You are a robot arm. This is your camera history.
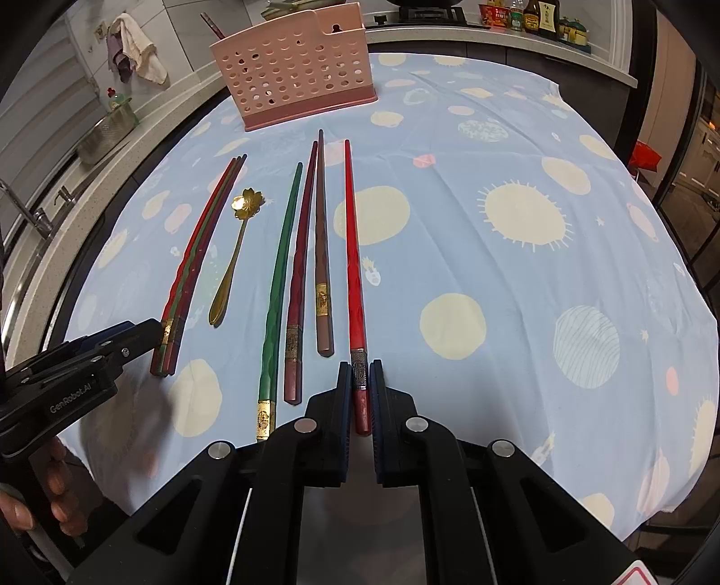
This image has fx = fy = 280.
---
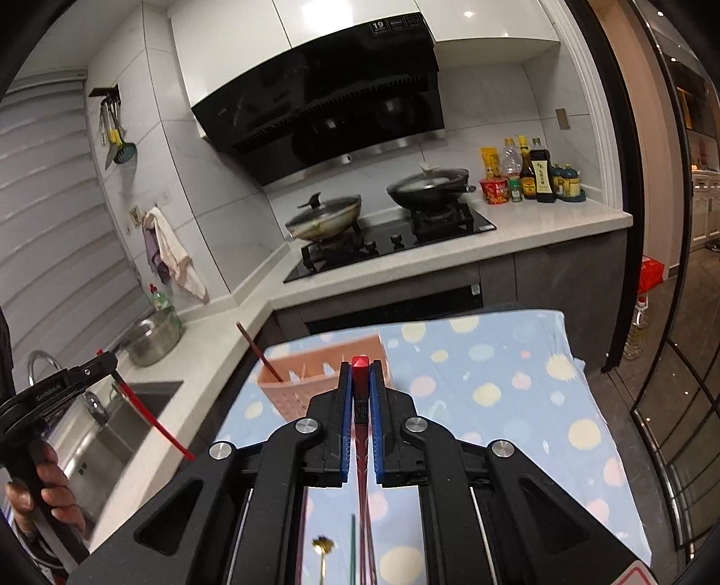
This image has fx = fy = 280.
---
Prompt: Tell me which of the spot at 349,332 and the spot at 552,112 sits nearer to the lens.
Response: spot at 349,332

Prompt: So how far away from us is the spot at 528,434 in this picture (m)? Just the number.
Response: 0.307

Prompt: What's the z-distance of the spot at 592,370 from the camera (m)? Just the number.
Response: 0.932

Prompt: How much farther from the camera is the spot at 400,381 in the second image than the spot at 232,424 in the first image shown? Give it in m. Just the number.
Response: 0.364

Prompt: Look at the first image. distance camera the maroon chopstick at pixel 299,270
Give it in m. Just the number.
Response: 0.162

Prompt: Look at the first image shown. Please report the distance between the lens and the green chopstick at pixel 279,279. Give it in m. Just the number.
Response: 0.160

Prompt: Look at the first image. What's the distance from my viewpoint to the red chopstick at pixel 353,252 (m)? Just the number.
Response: 0.162

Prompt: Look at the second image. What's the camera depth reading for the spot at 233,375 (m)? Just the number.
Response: 0.651

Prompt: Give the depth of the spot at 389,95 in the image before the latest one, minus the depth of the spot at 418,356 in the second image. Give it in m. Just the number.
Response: -0.241

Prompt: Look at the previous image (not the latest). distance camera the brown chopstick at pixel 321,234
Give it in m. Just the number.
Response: 0.174

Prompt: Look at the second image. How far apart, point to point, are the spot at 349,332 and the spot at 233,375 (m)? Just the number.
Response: 0.327

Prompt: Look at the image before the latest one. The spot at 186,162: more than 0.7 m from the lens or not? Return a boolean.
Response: False

